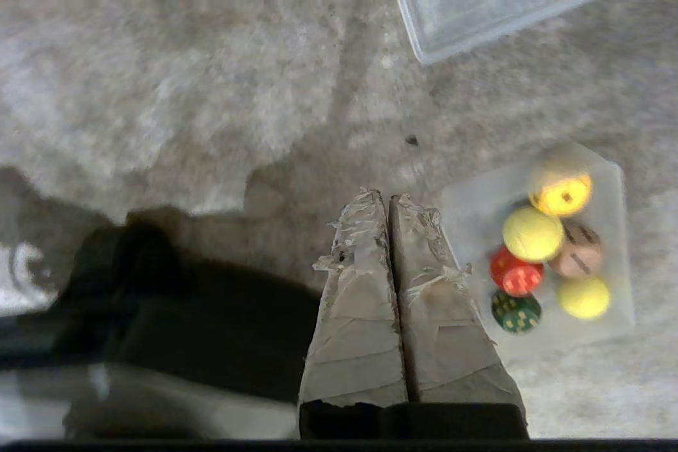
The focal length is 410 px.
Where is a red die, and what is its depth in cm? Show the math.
Position in the image: (517, 275)
Edges: (491, 262), (537, 285)
Span in the image = sqrt((537 - 491)^2 + (285 - 262)^2) = 51 px
Actual span ≈ 6.2 cm
Depth = focal length * actual span / span in the image = 410 * 6.2 / 51 = 49.8 cm
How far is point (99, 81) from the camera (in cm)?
44.0
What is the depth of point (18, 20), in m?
0.409
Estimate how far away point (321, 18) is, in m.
0.397
